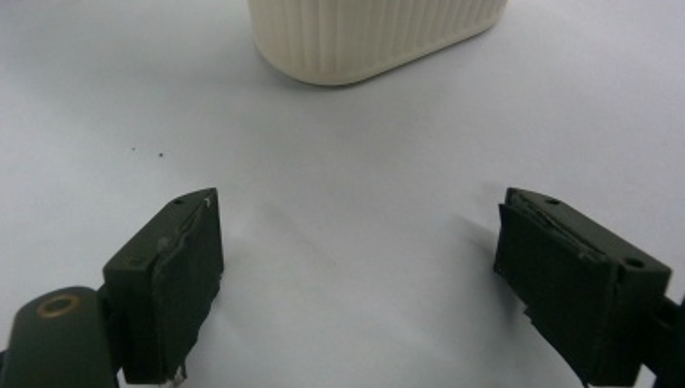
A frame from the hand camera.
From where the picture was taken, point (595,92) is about 5.3 in away.
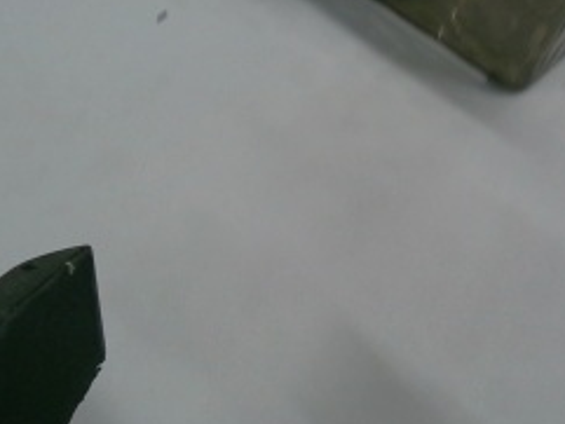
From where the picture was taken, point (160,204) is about 6.9 in away.
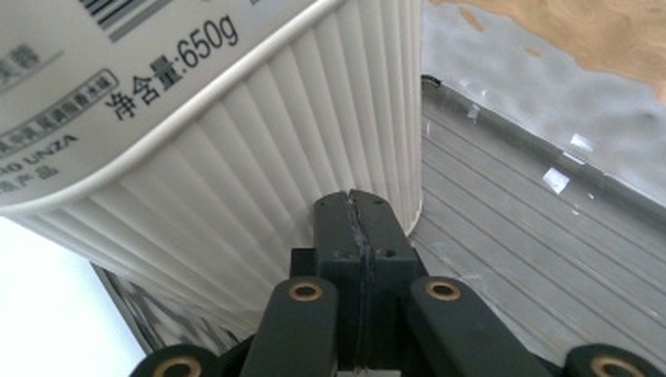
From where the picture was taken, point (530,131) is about 7.1 in away.
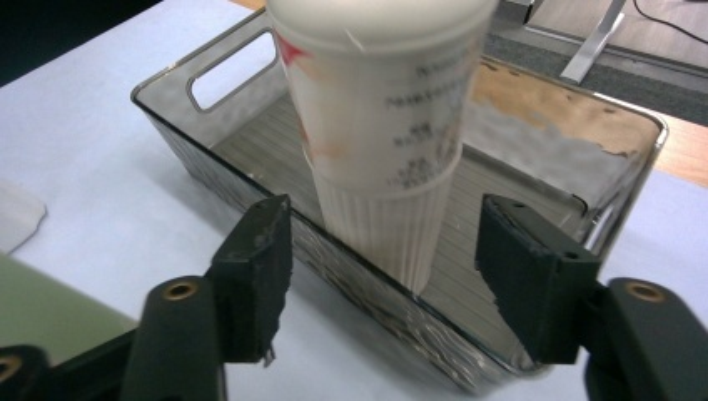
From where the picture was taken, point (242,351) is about 2.9 in away.
